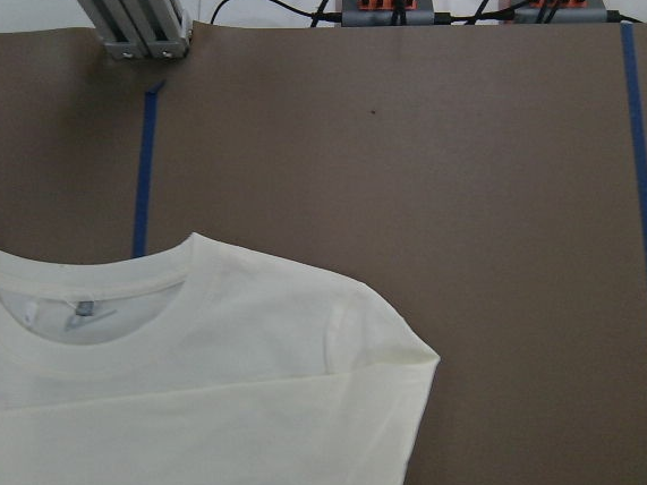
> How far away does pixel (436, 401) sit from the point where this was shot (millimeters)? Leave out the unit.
387
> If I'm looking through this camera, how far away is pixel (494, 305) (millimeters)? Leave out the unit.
400
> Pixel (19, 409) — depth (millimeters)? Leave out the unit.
381
